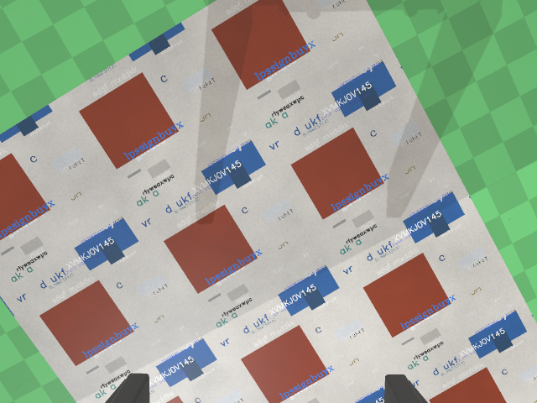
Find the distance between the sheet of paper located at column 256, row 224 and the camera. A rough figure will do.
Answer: Its depth is about 20 centimetres.
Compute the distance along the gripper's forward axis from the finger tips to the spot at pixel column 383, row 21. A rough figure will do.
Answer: 7 centimetres from the fingertips.
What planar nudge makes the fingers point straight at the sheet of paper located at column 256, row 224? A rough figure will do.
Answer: Go 1 centimetre to the left and 4 centimetres up.
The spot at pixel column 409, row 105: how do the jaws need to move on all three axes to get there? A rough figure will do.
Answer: Should be 6 centimetres to the right, 10 centimetres up and 7 centimetres forward.
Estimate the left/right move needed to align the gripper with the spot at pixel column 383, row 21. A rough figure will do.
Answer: Roughly 5 centimetres to the right for the spot at pixel column 383, row 21.
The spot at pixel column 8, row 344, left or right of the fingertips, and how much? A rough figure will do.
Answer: Around 12 centimetres to the left.
